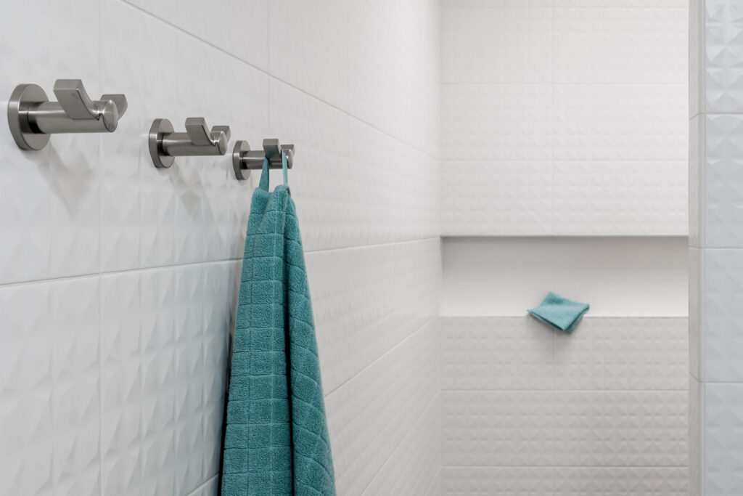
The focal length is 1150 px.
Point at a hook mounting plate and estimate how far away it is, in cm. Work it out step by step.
Location: (22, 117)
Endpoints: (24, 84), (28, 149)
Apparent span = √((28 - 24)² + (149 - 84)²) = 65 px
Actual span ≈ 5.0 cm
Distance = focal length × actual span / apparent span = 1150 × 5.0 / 65 = 88.5 cm
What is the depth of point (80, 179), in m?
0.925
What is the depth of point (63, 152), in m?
0.910
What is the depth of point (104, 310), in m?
0.947
